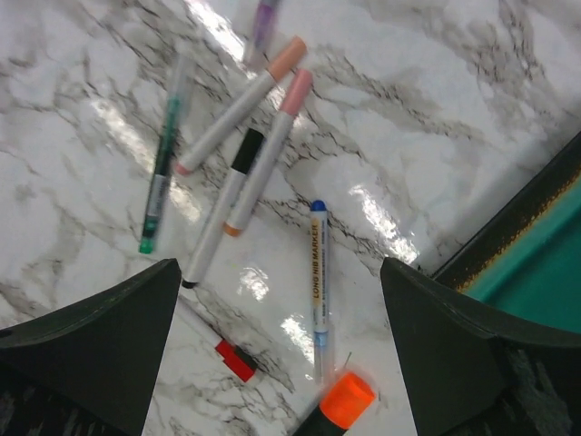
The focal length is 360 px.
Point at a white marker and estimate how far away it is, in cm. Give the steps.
Location: (300, 88)
Opposite edges: (231, 234), (307, 71)
Span in pixels = sqrt((307 - 231)^2 + (234 - 71)^2) = 180 px
True span: about 12.2 cm
Depth = focal length * true span / span in pixels = 360 * 12.2 / 180 = 24.4 cm
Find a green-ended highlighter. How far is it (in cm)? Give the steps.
Location: (178, 88)
Opposite edges: (148, 253), (185, 55)
Span in pixels = sqrt((185 - 148)^2 + (253 - 55)^2) = 201 px
True span: about 14.2 cm
Depth = focal length * true span / span in pixels = 360 * 14.2 / 201 = 25.4 cm
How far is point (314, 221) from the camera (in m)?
0.244
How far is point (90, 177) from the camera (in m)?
0.262
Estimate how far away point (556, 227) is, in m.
0.231
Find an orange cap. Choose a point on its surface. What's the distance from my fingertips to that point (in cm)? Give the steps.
Where the fingertips would meet: at (278, 267), depth: about 14.9 cm
Orange cap: at (351, 395), depth: about 25.1 cm
Forward = object depth - fingertip depth = 25.1 - 14.9 = 10.2 cm
Right of the fingertips: about 4.8 cm
Down from the fingertips: about 10.5 cm
Distance = sqrt(forward^2 + right^2 + down^2) = sqrt(10.2^2 + 4.8^2 + 10.5^2) = 15.4 cm
